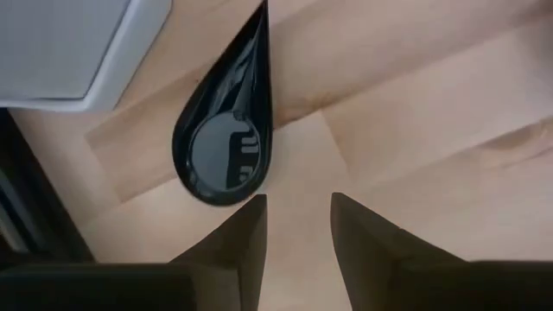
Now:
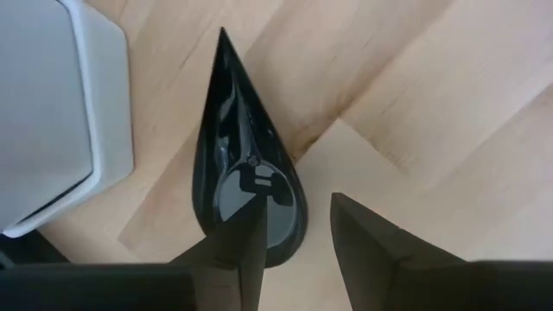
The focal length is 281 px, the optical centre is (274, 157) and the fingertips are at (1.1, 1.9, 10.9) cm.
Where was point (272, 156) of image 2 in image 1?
[257, 118]
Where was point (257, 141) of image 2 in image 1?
[252, 101]
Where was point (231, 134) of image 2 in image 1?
[233, 86]
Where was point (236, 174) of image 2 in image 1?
[221, 119]
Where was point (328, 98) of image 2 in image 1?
[318, 92]
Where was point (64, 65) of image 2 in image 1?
out of view
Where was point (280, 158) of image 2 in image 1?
[264, 120]
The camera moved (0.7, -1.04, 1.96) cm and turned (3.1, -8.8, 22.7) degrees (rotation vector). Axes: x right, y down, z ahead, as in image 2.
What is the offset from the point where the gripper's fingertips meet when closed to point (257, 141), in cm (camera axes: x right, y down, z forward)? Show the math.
Match in image 1: (252, 101)
Lens distortion: small
Without the rotation = (252, 101) rotated by (-3.1, 8.8, -22.7) degrees = (277, 121)
Parallax in x = 277 − 257 = 20 px
Pixels from centre = 277 − 274 = 3 px
Depth = (focal length × move right − pixels from centre × move ahead) / parallax = (281 × 0.7 − 3 × 1.96) / 20 = (196.7 − 5.88) / 20 = 190.82 / 20 = 9.5 cm
Right of the camera = (x − centre x) × depth / focal length = (257 − 274) × 9.5 / 281 = -0.6 cm
Down from the camera = (y − centre y) × depth / focal length = (141 − 157) × 9.5 / 281 = -0.5 cm
Offset = (right, down, depth) − fingertips = (-0.6, -0.5, 9.5) − (1.1, 1.9, 10.9) = (-1.7, -2.4, -1.4) cm
Would the fingertips close on that exact spot? no
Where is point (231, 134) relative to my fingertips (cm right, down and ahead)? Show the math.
Match in image 1: (233, 86)
Lens distortion: small
Without the rotation = (233, 86) rotated by (-3.1, 8.8, -22.7) degrees = (255, 115)
Parallax in x = 255 − 231 = 24 px
Pixels from centre = 255 − 274 = -19 px
Depth = (focal length × move right − pixels from centre × move ahead) / parallax = (281 × 0.7 − (-19) × 1.96) / 24 = (196.7 − (-37.24)) / 24 = 233.94 / 24 = 9.7 cm
Right of the camera = (x − centre x) × depth / focal length = (231 − 274) × 9.7 / 281 = -1.5 cm
Down from the camera = (y − centre y) × depth / focal length = (134 − 157) × 9.7 / 281 = -0.8 cm
Offset = (right, down, depth) − fingertips = (-1.5, -0.8, 9.7) − (1.1, 1.9, 10.9) = (-2.6, -2.7, -1.2) cm
Would the fingertips close on that exact spot? no
